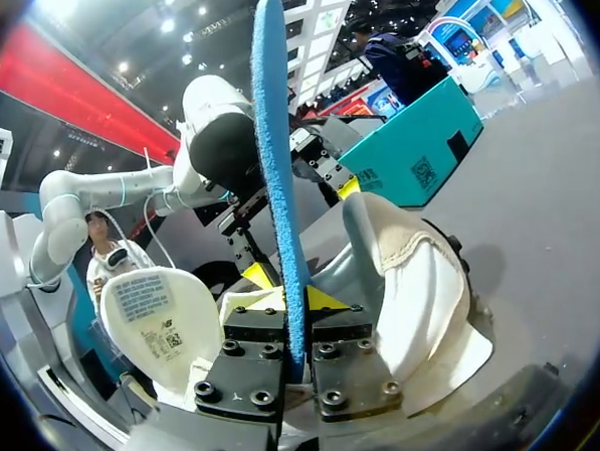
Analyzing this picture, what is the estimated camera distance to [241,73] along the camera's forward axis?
4977 millimetres

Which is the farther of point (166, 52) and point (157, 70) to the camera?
point (157, 70)

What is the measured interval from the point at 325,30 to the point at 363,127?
17.112 ft

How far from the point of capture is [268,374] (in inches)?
2.18

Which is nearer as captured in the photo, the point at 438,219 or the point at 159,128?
the point at 438,219

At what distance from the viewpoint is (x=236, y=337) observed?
0.239 feet

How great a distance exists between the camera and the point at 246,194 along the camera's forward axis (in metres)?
0.21

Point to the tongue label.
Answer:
[143,301]

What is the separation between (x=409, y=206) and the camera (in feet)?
1.11

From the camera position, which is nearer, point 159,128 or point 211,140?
point 211,140

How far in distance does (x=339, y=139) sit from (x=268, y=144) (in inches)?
31.04

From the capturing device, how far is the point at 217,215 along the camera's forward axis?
8.273ft

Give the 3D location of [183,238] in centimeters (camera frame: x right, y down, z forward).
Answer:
(-150.0, 18.2, 246.3)

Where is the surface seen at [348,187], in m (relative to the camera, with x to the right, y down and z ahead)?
(0.037, -0.029, 0.159)

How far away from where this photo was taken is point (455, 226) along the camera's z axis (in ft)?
0.65

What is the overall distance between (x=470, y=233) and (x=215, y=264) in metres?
2.62

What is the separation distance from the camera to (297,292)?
3.09 inches

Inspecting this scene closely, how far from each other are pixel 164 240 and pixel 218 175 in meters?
2.85
